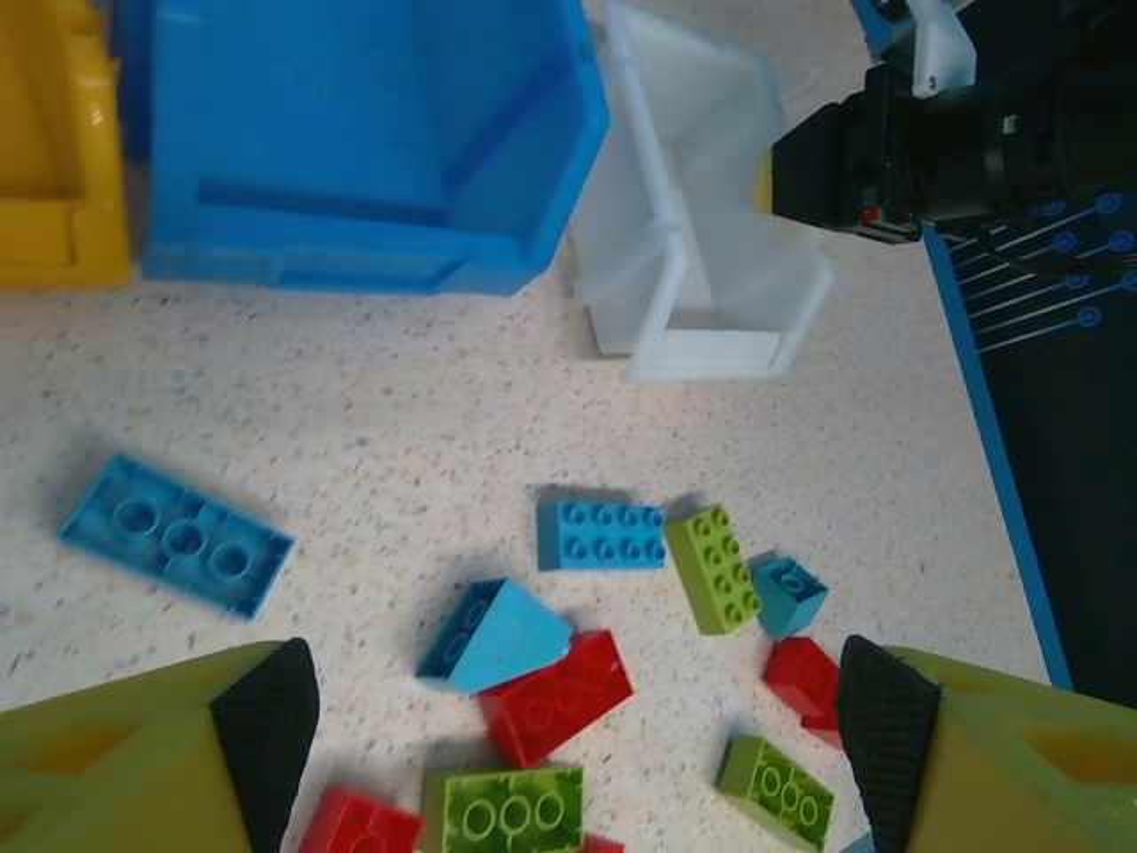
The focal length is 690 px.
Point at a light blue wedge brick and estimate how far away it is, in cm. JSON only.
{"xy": [503, 637], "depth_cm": 27.3}
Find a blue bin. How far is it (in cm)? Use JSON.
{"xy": [356, 143], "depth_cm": 32.2}
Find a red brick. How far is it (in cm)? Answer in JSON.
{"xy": [560, 697], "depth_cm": 29.4}
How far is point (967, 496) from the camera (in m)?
0.59
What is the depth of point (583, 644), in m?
0.30
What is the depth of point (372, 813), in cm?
23.9
